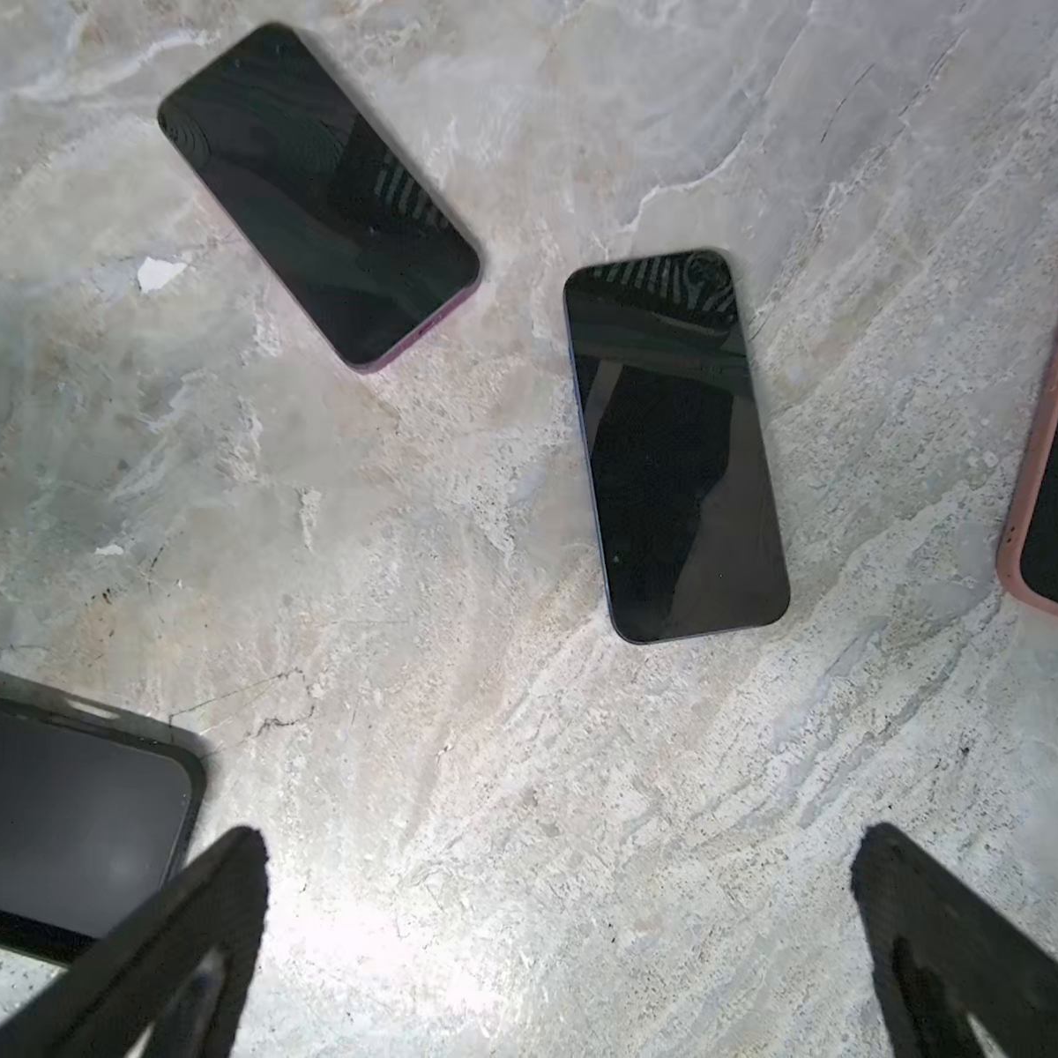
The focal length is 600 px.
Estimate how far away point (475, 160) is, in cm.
26.5
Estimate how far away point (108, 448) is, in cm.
24.4
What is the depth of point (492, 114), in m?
0.269
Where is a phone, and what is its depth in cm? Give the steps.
Pixel: (364, 248)
Endpoints: (216, 60), (428, 329)
Apparent span = sqrt((428 - 216)^2 + (329 - 60)^2) = 342 px
True span: about 15.0 cm
Distance from the camera = focal length * true span / apparent span = 600 * 15.0 / 342 = 26.3 cm
